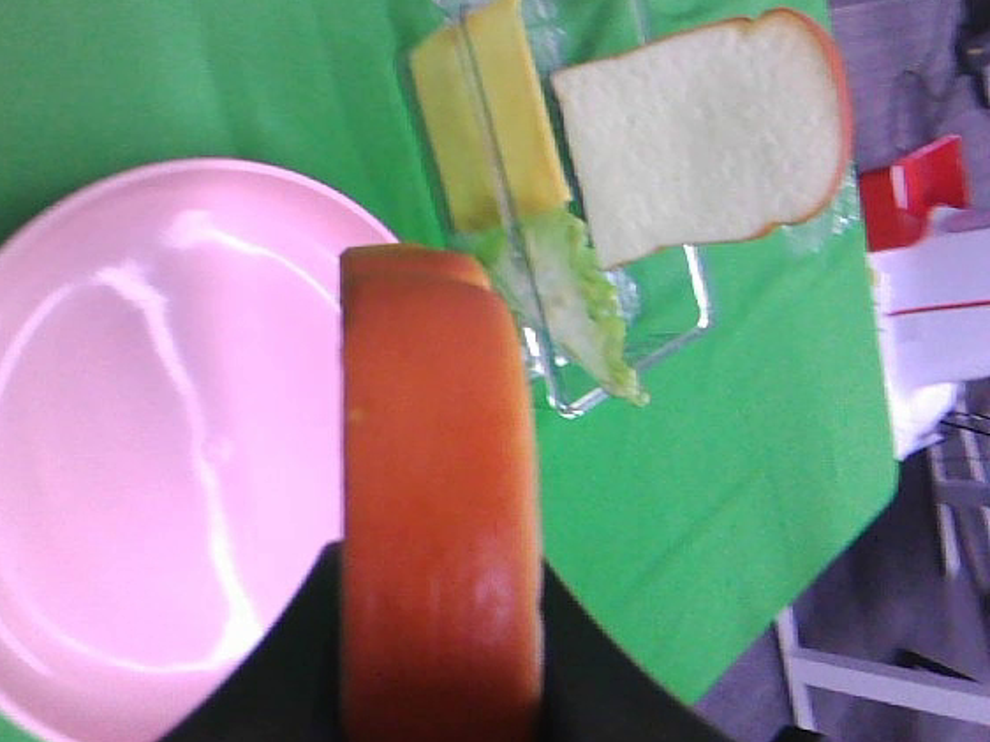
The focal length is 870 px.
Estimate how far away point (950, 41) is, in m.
2.545
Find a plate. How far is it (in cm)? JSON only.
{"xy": [122, 439], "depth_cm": 29.9}
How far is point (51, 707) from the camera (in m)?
0.266
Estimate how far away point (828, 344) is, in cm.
65.7
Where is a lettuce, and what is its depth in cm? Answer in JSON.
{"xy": [585, 319], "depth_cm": 35.0}
